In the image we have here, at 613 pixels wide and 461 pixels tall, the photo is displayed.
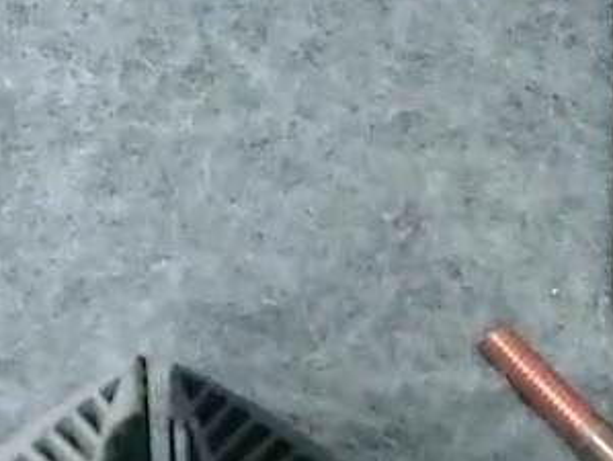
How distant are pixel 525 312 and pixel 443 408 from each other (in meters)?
0.031

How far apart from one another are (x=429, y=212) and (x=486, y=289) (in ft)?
0.069

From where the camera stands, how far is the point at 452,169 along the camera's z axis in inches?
8.45

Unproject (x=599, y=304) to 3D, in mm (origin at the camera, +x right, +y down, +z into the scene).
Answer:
(64, 16, 210)

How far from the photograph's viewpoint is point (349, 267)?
0.195m

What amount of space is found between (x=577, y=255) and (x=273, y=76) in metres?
0.079

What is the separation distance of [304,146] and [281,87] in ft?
0.051

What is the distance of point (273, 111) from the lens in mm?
206

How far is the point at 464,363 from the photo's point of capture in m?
0.194

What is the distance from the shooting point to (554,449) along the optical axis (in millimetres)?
190

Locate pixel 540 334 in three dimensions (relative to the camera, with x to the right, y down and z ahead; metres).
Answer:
(0.050, 0.022, 0.202)

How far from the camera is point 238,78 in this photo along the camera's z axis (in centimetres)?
20.6

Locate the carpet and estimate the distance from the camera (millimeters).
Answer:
(15, 27), 194 millimeters

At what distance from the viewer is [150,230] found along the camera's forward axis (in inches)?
7.24

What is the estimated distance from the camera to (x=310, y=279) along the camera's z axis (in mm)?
191
